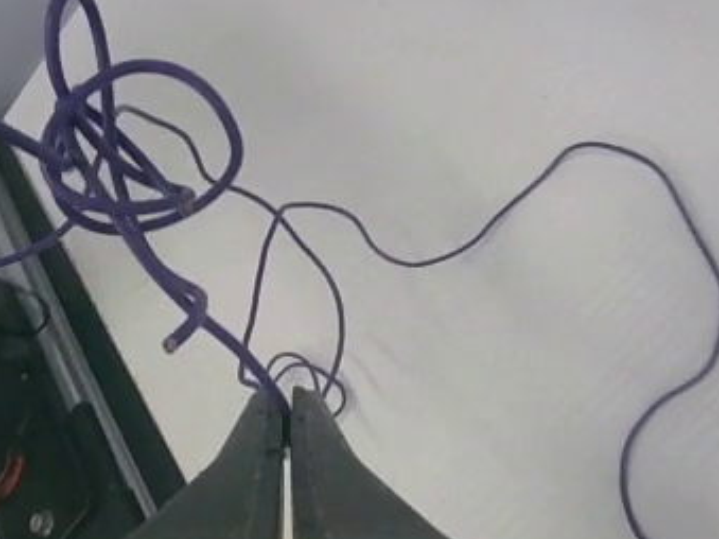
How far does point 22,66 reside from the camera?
67.8 centimetres

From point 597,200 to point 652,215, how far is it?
0.022 metres

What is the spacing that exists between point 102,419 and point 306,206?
0.535 feet

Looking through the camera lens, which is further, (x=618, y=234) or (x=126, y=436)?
(x=126, y=436)

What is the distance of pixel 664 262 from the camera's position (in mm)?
291

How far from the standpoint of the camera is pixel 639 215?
30.2 cm

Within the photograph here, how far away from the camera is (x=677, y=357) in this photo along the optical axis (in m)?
0.278

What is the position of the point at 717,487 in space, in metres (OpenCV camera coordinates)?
(0.110, 0.067, 0.259)

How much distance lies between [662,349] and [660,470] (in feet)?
0.131

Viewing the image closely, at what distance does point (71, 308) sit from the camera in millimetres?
489

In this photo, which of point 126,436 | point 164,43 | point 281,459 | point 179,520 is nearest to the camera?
point 179,520

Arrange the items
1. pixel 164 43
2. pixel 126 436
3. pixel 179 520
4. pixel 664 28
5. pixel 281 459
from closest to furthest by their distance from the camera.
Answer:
pixel 179 520 < pixel 281 459 < pixel 664 28 < pixel 126 436 < pixel 164 43

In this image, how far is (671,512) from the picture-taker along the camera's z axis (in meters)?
0.264

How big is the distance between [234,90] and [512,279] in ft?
0.700

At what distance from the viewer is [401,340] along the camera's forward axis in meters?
0.343

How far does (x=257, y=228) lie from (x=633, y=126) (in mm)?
185

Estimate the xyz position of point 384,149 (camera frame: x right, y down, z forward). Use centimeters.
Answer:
(1.1, -5.4, 38.1)

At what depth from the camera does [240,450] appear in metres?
0.110

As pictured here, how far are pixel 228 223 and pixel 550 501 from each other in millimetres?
221

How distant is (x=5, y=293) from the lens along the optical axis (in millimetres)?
515

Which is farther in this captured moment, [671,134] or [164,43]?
[164,43]

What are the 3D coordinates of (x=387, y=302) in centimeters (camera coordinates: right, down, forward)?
(1.1, 1.4, 35.4)
